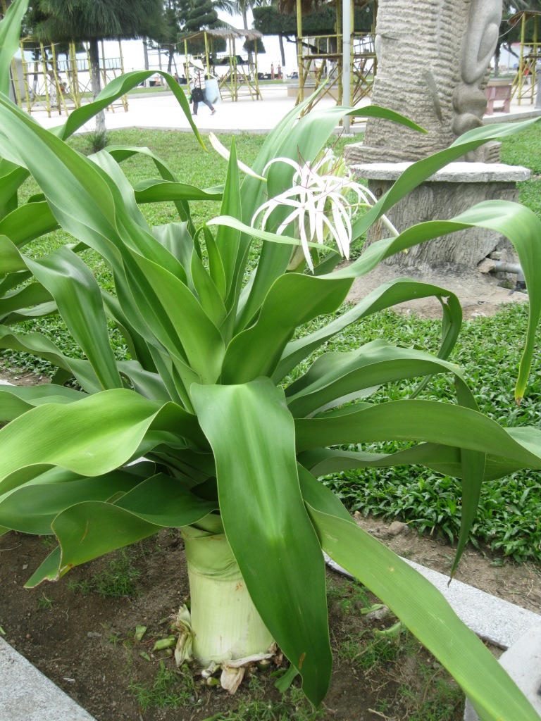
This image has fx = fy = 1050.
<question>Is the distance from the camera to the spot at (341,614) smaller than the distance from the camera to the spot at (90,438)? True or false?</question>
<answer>false</answer>
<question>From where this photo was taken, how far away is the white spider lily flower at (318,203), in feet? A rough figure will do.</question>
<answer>6</answer>
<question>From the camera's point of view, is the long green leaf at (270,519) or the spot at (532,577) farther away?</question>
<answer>spot at (532,577)</answer>
